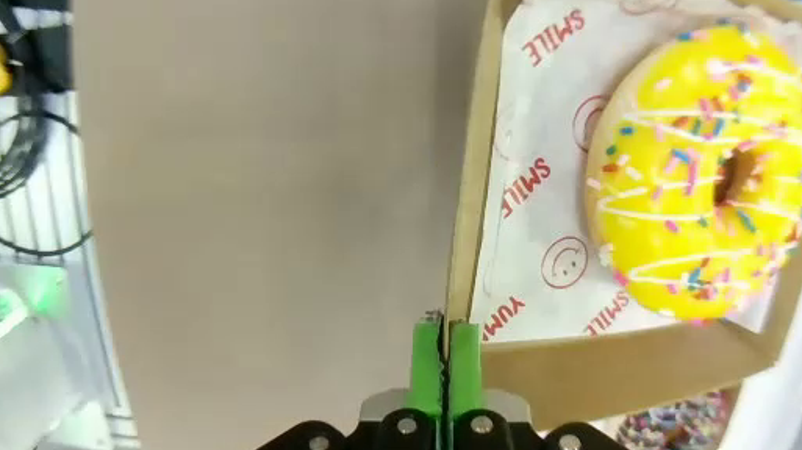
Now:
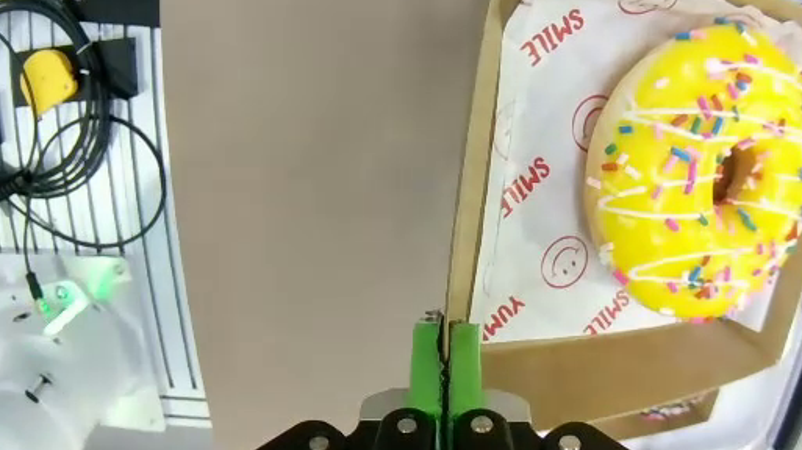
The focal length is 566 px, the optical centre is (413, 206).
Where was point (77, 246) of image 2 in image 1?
[18, 252]
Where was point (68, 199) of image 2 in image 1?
[6, 201]
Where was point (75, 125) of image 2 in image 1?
[12, 122]
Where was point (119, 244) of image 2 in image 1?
[59, 252]
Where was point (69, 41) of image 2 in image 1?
[4, 29]
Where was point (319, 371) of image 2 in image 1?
[259, 412]
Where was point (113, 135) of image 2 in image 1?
[50, 133]
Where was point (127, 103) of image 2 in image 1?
[63, 99]
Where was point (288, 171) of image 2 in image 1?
[215, 184]
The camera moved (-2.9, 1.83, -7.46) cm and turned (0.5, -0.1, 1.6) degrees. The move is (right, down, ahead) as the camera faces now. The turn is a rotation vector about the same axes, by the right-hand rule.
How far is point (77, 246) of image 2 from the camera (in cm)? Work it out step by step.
Match in image 1: (18, 252)
Lens distortion: too large to triangulate
Depth by eye ≈ 55.4 cm
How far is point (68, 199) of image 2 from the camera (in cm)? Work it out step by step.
Match in image 1: (6, 201)
Lens distortion: too large to triangulate
Depth by eye ≈ 53.6 cm
